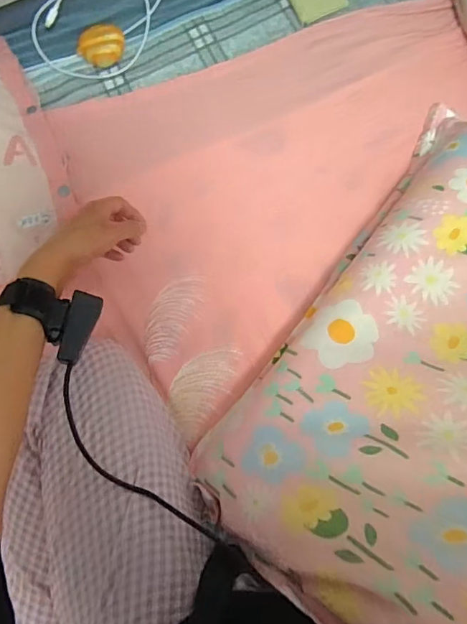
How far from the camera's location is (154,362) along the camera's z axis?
0.600 m

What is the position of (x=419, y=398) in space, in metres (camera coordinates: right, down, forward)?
(0.177, 0.081, 0.476)

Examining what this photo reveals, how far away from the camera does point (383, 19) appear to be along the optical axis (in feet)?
2.265

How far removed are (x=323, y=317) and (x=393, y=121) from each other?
321 millimetres

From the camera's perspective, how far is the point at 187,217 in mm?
631

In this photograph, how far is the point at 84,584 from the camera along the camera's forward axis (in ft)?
1.462

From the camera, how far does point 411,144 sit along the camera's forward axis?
67.5 centimetres

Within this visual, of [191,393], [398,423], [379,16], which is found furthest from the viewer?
[379,16]

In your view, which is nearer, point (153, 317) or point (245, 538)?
point (245, 538)

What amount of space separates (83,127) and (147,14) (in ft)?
0.673

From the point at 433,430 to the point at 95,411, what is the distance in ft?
1.070

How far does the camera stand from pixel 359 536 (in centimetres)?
41.2

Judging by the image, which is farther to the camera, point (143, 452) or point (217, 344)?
point (217, 344)

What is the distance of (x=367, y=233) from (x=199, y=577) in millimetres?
449

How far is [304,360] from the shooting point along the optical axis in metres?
0.545

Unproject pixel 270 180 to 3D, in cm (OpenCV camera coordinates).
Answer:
(5.0, -18.0, 63.2)

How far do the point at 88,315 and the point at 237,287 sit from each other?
224 mm

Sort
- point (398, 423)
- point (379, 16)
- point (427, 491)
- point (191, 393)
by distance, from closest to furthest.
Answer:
point (427, 491)
point (398, 423)
point (191, 393)
point (379, 16)

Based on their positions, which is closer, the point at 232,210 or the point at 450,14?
the point at 232,210

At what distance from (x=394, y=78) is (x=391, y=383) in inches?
17.85

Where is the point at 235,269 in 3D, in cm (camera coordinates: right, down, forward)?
(0.2, -5.7, 61.9)

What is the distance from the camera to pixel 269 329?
0.612 metres

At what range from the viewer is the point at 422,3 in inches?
28.03
